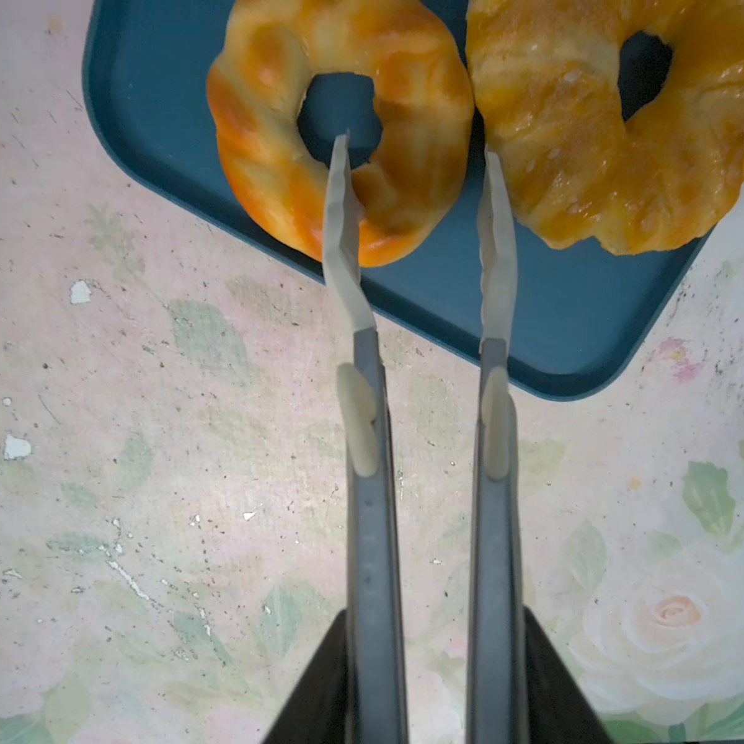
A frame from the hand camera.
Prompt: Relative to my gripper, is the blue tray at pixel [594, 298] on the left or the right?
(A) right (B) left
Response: (A) right

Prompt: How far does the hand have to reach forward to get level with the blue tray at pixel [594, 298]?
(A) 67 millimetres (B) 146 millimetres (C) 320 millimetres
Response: (B) 146 millimetres

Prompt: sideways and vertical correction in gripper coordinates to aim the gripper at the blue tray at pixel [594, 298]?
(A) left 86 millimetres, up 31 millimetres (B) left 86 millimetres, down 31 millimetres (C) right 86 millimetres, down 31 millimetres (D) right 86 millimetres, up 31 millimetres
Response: (D) right 86 millimetres, up 31 millimetres

